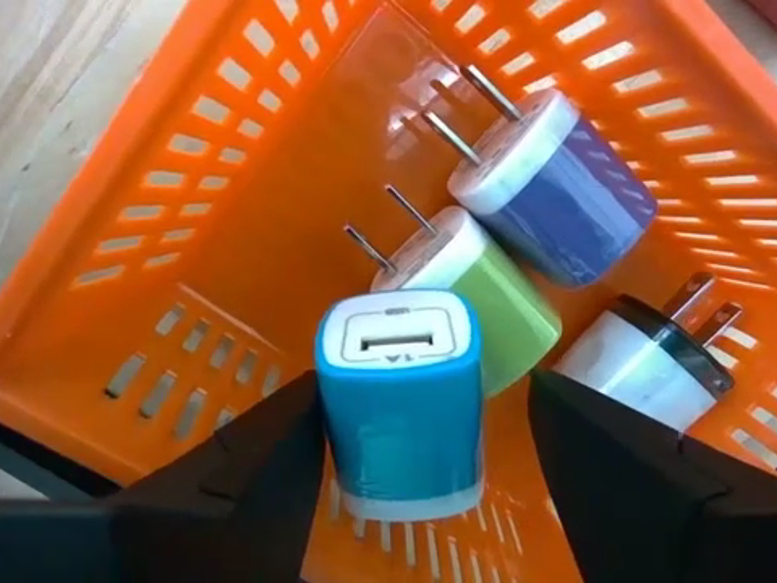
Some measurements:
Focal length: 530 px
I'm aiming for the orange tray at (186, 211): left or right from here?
My answer: left.
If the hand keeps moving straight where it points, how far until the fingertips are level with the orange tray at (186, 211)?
About 1.0 cm along the axis.
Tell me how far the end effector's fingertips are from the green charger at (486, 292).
approx 2.3 cm
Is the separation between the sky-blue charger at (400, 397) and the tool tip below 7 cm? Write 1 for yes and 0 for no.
1
